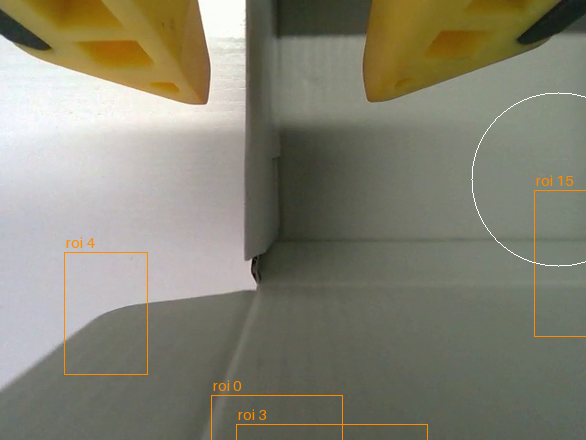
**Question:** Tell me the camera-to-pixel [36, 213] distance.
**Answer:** 147 mm

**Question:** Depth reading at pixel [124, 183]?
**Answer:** 145 mm

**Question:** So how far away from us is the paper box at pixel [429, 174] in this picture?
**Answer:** 139 mm

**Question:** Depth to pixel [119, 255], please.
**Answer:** 146 mm

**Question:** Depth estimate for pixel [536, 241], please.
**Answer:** 136 mm

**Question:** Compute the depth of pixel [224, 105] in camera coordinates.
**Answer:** 141 mm

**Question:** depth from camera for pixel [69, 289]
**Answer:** 148 mm

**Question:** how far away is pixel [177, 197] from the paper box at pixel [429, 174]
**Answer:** 100 mm

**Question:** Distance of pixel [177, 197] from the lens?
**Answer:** 144 mm

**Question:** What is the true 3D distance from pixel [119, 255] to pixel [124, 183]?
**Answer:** 29 mm

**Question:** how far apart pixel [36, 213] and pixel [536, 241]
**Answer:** 201 mm

